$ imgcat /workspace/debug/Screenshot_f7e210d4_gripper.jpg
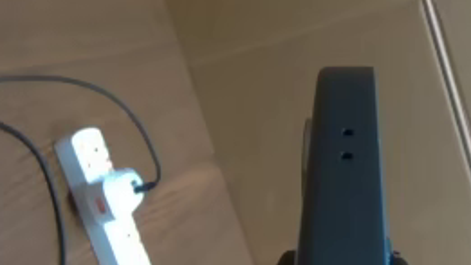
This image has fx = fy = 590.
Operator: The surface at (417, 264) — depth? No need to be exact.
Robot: About 102 centimetres.
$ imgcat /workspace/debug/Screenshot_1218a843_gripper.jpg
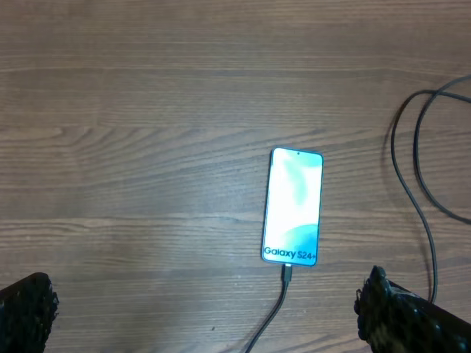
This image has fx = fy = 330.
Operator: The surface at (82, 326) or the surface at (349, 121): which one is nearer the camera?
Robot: The surface at (82, 326) sits closer.
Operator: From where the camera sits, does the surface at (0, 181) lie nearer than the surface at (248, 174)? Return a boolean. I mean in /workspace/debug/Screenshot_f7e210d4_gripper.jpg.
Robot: true
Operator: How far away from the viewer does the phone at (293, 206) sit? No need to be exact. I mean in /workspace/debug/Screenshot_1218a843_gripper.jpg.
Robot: Estimated at 45 centimetres.
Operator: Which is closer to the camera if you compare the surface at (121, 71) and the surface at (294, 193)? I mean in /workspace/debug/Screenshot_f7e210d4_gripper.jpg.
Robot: Going with the surface at (121, 71).
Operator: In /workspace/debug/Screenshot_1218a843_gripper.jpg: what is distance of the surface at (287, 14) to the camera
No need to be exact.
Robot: That's 52 centimetres.
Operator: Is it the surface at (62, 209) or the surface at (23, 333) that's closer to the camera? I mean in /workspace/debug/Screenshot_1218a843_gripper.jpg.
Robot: The surface at (23, 333) is closer.
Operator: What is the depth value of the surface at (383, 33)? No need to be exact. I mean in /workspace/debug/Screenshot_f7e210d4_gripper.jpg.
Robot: 95 centimetres or so.
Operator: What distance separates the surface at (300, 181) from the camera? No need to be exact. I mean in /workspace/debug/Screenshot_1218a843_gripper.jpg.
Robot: It's 46 centimetres away.
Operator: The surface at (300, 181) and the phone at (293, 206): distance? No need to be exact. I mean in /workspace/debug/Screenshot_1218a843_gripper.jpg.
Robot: Close to 4 centimetres.
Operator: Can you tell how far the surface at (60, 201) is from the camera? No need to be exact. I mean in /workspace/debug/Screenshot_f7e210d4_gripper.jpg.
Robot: It's about 70 centimetres away.
